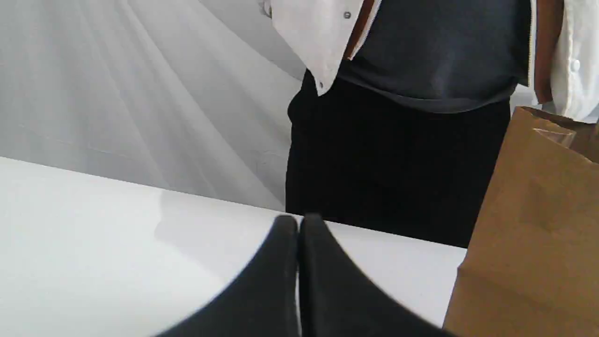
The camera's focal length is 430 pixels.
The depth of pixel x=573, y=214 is 10.3 inches.
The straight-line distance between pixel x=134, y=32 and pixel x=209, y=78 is 9.2 inches.
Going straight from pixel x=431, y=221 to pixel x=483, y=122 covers 7.5 inches.
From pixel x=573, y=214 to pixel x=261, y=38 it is 37.4 inches.
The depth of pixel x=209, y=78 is 46.0 inches.
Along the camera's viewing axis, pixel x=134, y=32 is 45.9 inches out.
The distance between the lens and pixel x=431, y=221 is 30.2 inches.
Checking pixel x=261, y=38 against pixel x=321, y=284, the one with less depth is pixel x=321, y=284.
